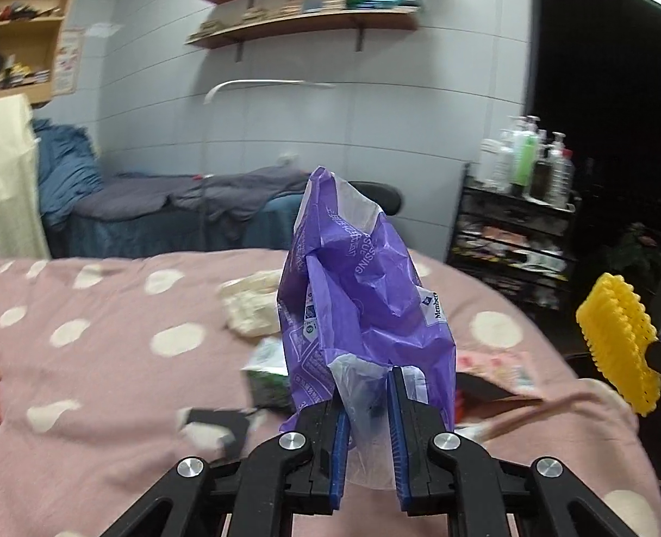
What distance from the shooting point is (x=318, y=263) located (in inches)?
5.09

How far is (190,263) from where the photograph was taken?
55.0 cm

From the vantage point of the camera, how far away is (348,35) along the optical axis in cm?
126.4

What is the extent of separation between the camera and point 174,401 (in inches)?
10.51

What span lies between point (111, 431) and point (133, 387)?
8.3 cm

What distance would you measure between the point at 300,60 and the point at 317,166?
552 millimetres

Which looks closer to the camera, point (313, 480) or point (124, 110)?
point (313, 480)

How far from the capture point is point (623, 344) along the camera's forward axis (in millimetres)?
135

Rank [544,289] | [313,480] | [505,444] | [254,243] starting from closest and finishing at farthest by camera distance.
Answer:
[313,480], [505,444], [544,289], [254,243]

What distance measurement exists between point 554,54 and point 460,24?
424 millimetres

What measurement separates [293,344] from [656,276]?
2489 mm

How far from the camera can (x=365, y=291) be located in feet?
0.415

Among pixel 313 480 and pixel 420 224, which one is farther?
pixel 420 224

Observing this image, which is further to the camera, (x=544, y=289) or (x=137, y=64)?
(x=137, y=64)

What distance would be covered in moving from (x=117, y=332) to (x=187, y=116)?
71.54 inches

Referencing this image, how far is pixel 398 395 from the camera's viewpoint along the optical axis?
3.57 inches

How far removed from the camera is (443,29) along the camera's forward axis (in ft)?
3.586

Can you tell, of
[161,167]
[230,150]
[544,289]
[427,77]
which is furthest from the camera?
[161,167]

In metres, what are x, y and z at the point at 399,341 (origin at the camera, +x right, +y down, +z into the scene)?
(0.026, 0.027, 0.121)

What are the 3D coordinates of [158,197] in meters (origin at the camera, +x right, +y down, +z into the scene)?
(-0.652, -0.275, 1.121)

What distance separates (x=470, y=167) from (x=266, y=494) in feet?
4.626

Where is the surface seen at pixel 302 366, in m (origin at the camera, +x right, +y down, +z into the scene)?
(-0.011, 0.035, 0.117)

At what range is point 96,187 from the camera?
4.990 feet
